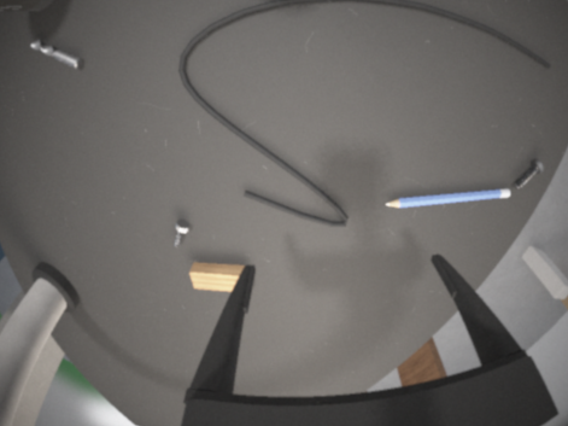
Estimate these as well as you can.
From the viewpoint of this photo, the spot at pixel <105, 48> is 13.8 centimetres away.
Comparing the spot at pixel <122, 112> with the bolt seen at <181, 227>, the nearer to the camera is the spot at pixel <122, 112>.
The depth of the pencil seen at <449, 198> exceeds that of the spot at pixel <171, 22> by 5.4 centimetres.
